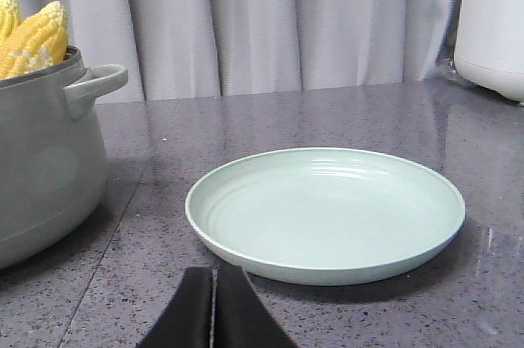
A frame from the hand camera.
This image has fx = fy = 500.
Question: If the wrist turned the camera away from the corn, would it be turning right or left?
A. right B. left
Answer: A. right

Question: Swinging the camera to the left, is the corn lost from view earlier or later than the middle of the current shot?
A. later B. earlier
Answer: A. later

